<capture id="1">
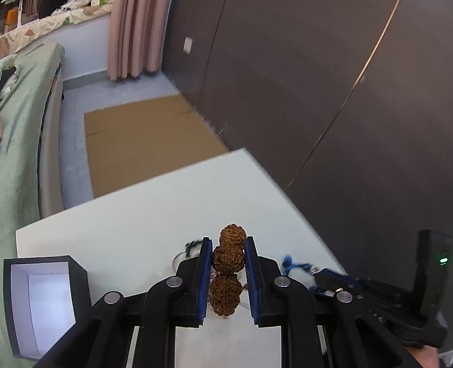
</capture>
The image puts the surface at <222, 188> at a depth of 0.338m.
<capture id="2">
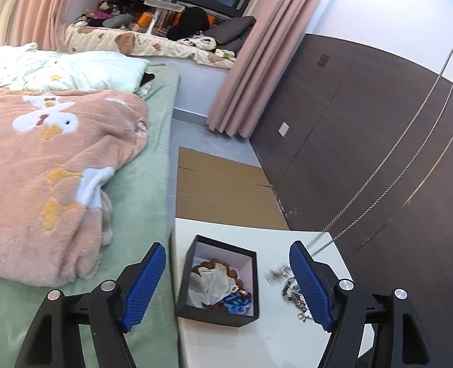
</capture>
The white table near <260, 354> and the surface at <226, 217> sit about 0.875m from each other.
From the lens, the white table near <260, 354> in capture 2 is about 0.237m away.
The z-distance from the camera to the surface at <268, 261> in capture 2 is 0.400m.
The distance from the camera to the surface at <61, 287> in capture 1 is 0.170m.
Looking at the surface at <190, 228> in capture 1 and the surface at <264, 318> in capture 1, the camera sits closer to the surface at <264, 318> in capture 1.
